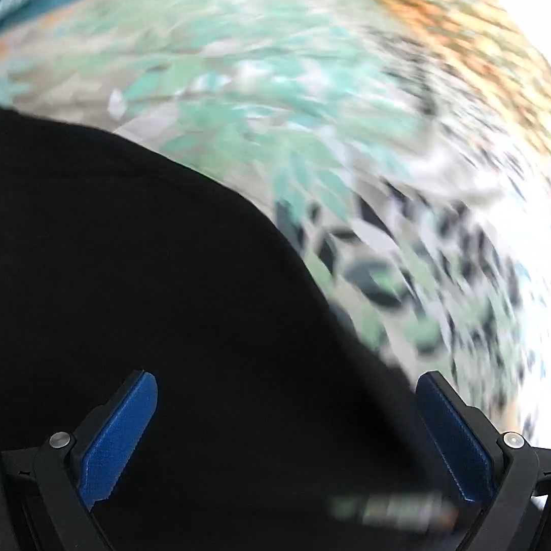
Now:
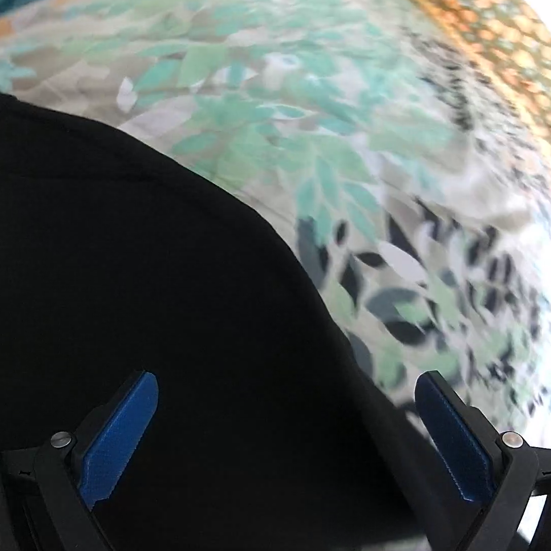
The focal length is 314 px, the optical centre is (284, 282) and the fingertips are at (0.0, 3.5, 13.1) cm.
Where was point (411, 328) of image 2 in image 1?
[388, 296]
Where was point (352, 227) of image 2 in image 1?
[324, 208]
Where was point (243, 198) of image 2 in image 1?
[228, 185]
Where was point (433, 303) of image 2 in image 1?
[408, 274]
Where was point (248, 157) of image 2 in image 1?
[227, 152]
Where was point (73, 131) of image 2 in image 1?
[71, 137]
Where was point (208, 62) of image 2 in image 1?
[187, 71]
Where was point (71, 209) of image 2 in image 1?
[75, 203]
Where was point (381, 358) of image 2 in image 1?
[361, 322]
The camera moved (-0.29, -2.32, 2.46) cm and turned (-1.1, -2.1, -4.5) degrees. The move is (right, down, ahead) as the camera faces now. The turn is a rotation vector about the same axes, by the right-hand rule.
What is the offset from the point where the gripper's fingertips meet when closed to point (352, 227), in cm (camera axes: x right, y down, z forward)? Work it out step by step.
Match in image 1: (324, 208)
Lens distortion: small
Without the rotation = (324, 208) rotated by (1.1, 2.1, 4.5) degrees = (342, 205)
Parallax in y = 205 - 227 = -22 px
Pixels from centre = 205 - 282 = -77 px
Depth = (focal length * move down - pixels from centre * move ahead) / parallax = (314 * (-2.32) - (-77) * 2.46) / (-22) = (-728.48 - (-189.42)) / (-22) = -539.06 / (-22) = 24.5 cm
Right of the camera ≈ 5.5 cm
Down from the camera ≈ -4.4 cm
Offset = (right, down, depth) - fingertips = (5.5, -4.4, 24.5) - (0.0, 3.5, 13.1) = (5.5, -7.9, 11.4) cm
Between the fingers? no
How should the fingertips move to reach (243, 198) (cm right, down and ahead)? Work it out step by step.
Match in image 1: (228, 185)
Lens distortion: too large to triangulate
Depth by eye ≈ 20.1 cm
Right of the camera = (x - centre x) * depth / focal length = (243 - 284) * 20.1 / 314 = -2.6 cm
Down from the camera = (y - centre y) * depth / focal length = (198 - 282) * 20.1 / 314 = -5.4 cm
Offset = (right, down, depth) - fingertips = (-2.6, -5.4, 20.1) - (0.0, 3.5, 13.1) = (-2.6, -8.9, 7.0) cm
Between the fingers? no
